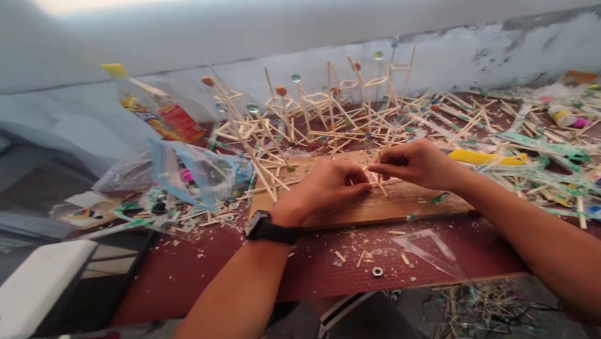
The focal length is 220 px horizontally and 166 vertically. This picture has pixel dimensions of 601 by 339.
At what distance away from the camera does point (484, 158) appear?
30.3 centimetres

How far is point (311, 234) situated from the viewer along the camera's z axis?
31.4 centimetres

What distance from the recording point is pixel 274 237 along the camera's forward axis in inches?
9.73

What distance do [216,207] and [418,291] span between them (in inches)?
39.15

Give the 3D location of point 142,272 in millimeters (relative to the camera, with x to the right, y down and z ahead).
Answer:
(-221, 199, 353)

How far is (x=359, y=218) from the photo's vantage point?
0.291 metres

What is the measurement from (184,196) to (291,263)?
247 mm

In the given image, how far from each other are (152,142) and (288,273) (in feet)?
1.140

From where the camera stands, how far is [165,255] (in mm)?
364

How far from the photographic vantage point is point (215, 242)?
354 millimetres

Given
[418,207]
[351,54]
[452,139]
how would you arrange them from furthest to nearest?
[351,54] → [452,139] → [418,207]

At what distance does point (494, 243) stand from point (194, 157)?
470 mm

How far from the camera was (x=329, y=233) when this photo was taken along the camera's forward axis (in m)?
0.306

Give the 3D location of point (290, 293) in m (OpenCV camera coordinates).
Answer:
(-0.014, 0.202, 0.252)

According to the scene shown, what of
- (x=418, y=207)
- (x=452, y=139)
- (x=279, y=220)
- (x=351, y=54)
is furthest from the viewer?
(x=351, y=54)

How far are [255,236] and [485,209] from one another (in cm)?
27.0

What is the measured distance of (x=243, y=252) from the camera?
242 mm

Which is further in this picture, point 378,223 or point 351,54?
point 351,54

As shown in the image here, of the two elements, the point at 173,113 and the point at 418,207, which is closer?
the point at 418,207

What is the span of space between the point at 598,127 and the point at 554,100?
4.91 inches

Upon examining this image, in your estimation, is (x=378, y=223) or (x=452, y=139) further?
(x=452, y=139)

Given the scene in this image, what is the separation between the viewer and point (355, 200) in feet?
1.010

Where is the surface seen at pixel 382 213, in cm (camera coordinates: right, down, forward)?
(11.6, 8.3, 28.5)
